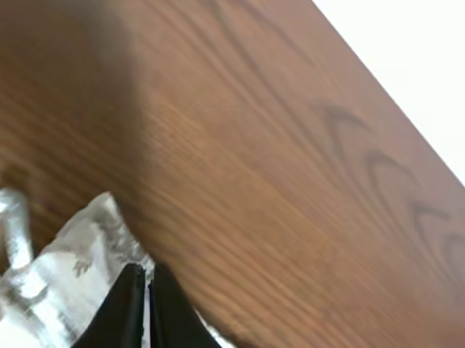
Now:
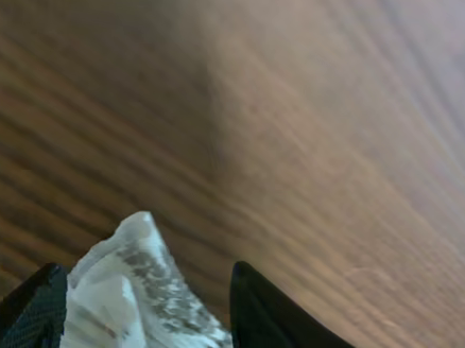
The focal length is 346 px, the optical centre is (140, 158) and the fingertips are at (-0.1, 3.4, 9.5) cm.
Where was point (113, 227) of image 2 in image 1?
[86, 202]
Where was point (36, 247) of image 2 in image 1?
[43, 213]
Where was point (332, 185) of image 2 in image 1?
[229, 185]
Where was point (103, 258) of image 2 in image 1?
[82, 219]
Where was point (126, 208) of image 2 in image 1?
[94, 191]
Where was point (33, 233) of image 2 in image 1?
[41, 205]
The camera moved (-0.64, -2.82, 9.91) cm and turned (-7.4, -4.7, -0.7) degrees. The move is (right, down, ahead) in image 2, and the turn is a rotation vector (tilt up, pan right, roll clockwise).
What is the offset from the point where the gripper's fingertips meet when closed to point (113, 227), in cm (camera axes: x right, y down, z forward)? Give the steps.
Same point in image 1: (86, 202)
Lens distortion: small
Corrected for the turn = (86, 202) rotated by (7.4, 4.7, 0.7) degrees = (115, 156)
Parallax in y = 156 - 227 = -71 px
Pixels from centre = 156 - 158 = -2 px
Depth = (focal length * move down - pixels from centre * move ahead) / parallax = (346 * (-2.82) - (-2) * 9.91) / (-71) = (-975.72 - (-19.82)) / (-71) = -955.9 / (-71) = 13.5 cm
Right of the camera = (x - centre x) * depth / focal length = (113 - 140) * 13.5 / 346 = -1.1 cm
Down from the camera = (y - centre y) * depth / focal length = (227 - 158) * 13.5 / 346 = 2.7 cm
From the fingertips = (right, down, depth) - fingertips = (-1.1, 2.7, 13.5) - (-0.1, 3.4, 9.5) = (-1.0, -0.7, 4.0) cm
If I closed now, would that point be between the fingertips? no
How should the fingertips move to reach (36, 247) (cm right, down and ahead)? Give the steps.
Same point in image 1: (43, 213)
Lens distortion: small
Corrected for the turn = (43, 213) rotated by (7.4, 4.7, 0.7) degrees = (74, 166)
Parallax in y = 166 - 247 = -81 px
Pixels from centre = 166 - 158 = 8 px
Depth = (focal length * move down - pixels from centre * move ahead) / parallax = (346 * (-2.82) - 8 * 9.91) / (-81) = (-975.72 - 79.28) / (-81) = -1055 / (-81) = 13.0 cm
Right of the camera = (x - centre x) * depth / focal length = (36 - 140) * 13.0 / 346 = -3.9 cm
Down from the camera = (y - centre y) * depth / focal length = (247 - 158) * 13.0 / 346 = 3.3 cm
From the fingertips = (right, down, depth) - fingertips = (-3.9, 3.3, 13.0) - (-0.1, 3.4, 9.5) = (-3.8, -0.1, 3.5) cm
If I closed now, would that point be between the fingertips? no
